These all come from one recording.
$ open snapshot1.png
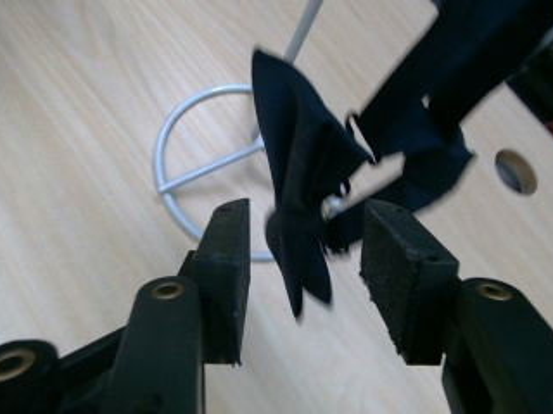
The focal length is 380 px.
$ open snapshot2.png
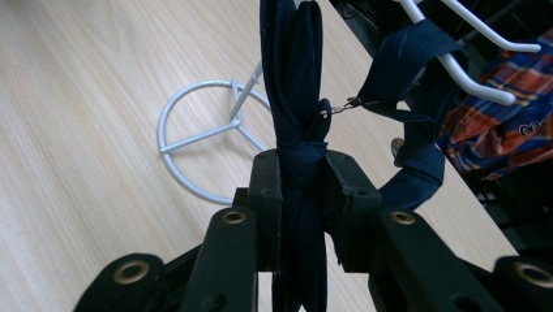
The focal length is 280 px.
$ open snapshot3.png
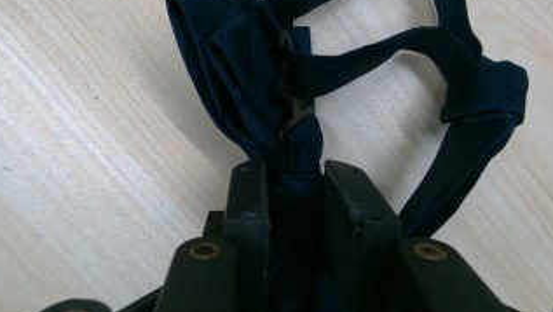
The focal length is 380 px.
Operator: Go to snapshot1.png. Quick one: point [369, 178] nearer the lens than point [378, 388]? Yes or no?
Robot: No.
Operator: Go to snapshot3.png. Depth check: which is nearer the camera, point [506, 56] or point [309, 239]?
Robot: Point [309, 239].
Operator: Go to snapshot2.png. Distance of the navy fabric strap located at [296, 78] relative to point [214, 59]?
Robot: 24.9 cm.
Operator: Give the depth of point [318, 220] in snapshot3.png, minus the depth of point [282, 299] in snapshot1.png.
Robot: -13.8 cm.
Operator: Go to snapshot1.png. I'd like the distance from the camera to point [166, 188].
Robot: 22.9 cm.
